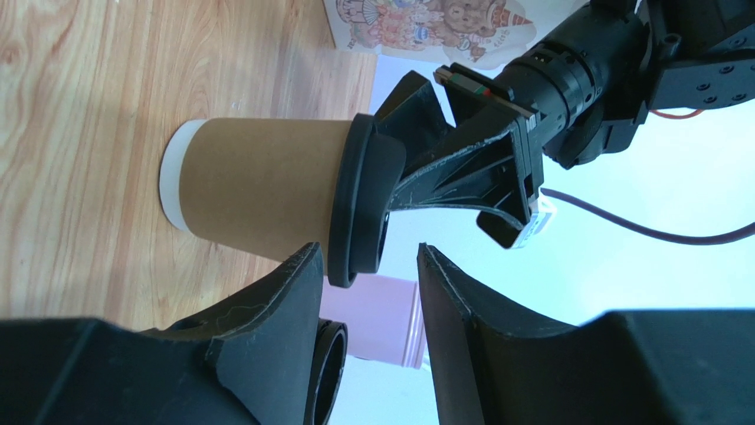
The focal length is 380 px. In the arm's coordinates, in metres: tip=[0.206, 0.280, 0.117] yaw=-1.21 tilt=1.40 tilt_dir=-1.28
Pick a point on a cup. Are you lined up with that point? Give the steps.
Cup: at (258, 191)
Spot straight below the gripper: (122, 218)
Error right in the picture ≈ 0.026 m
Error up in the picture ≈ -0.003 m
Picture right, in the arm's axes = (cos(yaw), sin(yaw)) = (cos(-1.21), sin(-1.21)) = (0.353, -0.936)
Picture up, in the arm's axes = (-sin(yaw), cos(yaw)) = (0.936, 0.353)
Move = error right × picture right + error up × picture up = 0.026 × (0.353, -0.936) + (-0.003) × (0.936, 0.353) = (0.006, -0.025) m
Goal = tip + move = (0.206, 0.280) + (0.006, -0.025) = (0.212, 0.255) m
Distance to move = √(0.006² + (-0.025)²) = 0.026 m
Lined up (within 0.02 m)? 0.026 ≥ 0.02, so no
